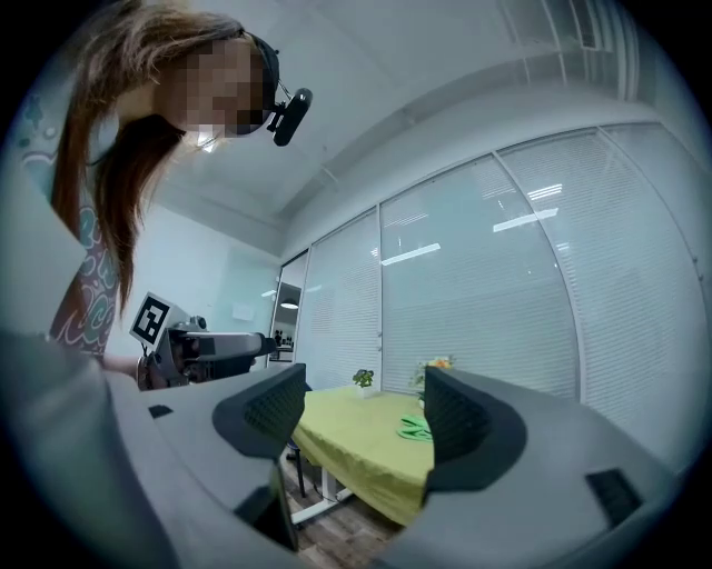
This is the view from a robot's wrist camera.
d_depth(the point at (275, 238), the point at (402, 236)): 5 feet
